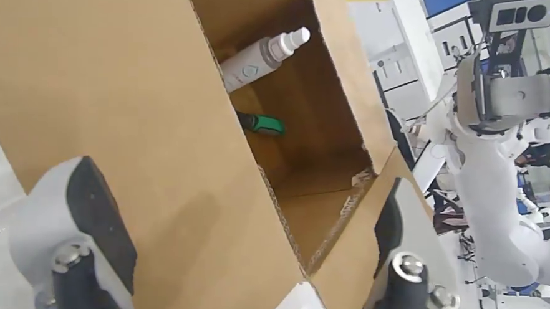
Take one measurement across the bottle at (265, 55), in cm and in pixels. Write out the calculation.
Real span ≈ 3.8 cm
Edge pixels: (257, 41), (273, 70)
Span in pixels = √((273 − 257)² + (70 − 41)²) = 33 px
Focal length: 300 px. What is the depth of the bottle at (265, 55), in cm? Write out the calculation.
Depth = focal length × real span ÷ span in pixels = 300 × 3.8 ÷ 33 = 34.5 cm
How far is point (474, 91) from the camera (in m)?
0.26
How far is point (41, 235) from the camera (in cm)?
7.9
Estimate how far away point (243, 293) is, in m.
0.18
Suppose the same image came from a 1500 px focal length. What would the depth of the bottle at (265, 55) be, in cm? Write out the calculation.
Depth = focal length × real span ÷ span in pixels = 1500 × 3.8 ÷ 33 = 172.7 cm
